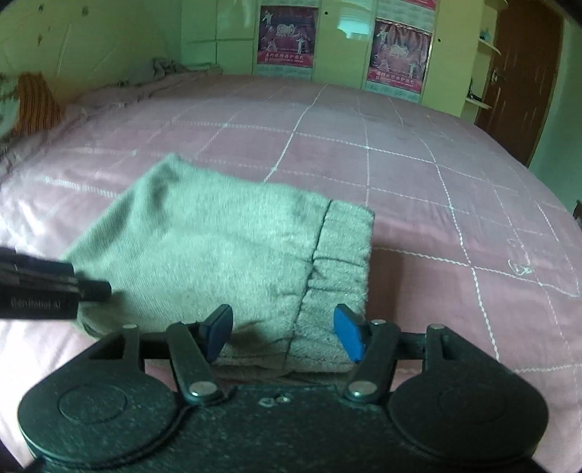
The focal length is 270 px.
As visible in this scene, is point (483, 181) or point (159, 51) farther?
point (159, 51)

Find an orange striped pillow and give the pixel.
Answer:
[35, 104]

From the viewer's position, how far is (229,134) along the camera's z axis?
51.9cm

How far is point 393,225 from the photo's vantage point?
333 millimetres

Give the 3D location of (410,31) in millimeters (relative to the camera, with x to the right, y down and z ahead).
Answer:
(803, -1419, 1192)

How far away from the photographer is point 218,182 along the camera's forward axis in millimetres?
310

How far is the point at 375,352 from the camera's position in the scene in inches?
2.90

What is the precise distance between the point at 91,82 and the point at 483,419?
61.98 inches

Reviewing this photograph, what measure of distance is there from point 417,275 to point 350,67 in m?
1.761

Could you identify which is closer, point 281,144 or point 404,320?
point 404,320

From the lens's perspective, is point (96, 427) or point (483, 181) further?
point (483, 181)

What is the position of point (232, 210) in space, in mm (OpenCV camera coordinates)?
(-58, -40, 280)

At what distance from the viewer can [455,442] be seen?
0.034m

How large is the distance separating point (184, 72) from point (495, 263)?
1.557m

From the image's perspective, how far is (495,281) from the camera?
26.6cm

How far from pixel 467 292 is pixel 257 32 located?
1954mm

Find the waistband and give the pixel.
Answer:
(342, 262)

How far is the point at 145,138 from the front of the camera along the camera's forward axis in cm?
50.6

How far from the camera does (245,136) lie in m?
0.514

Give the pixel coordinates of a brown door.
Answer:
(520, 73)
